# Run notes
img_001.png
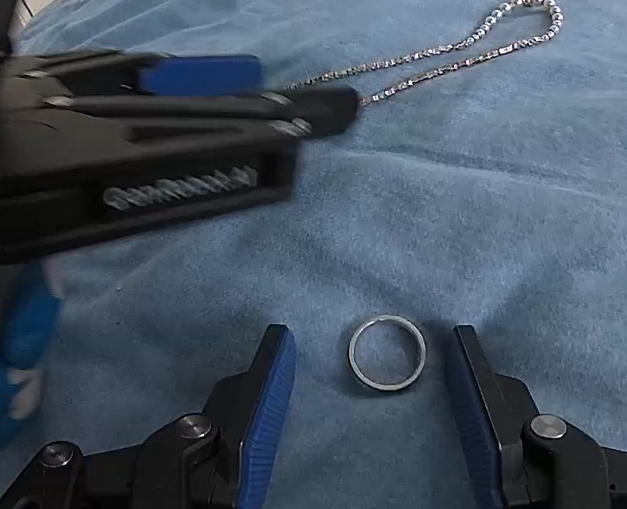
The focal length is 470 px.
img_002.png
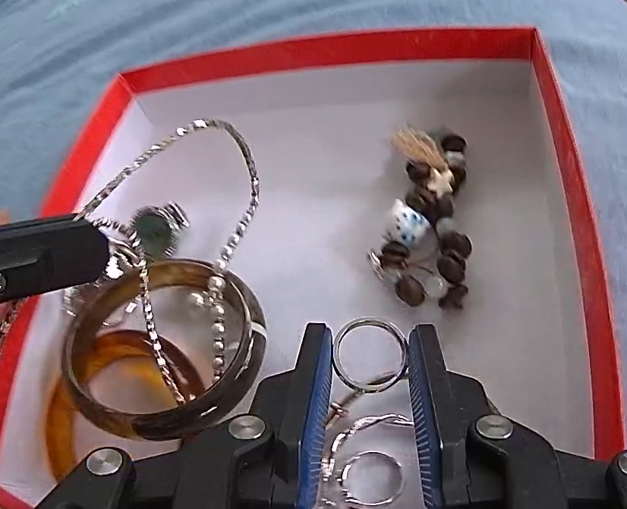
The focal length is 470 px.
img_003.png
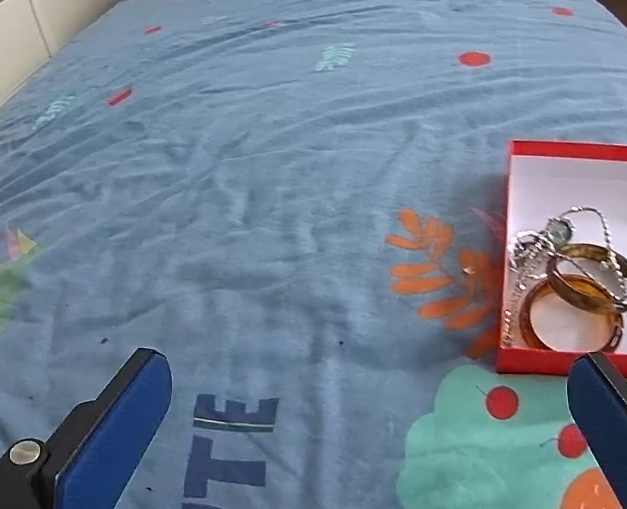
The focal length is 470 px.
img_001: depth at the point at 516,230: 12.1 centimeters.
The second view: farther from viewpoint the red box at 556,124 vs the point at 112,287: The point at 112,287.
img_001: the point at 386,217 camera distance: 13.8 centimeters.
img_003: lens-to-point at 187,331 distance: 35.1 centimeters.
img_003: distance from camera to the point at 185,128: 55.5 centimeters.
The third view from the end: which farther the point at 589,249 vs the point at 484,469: The point at 589,249.
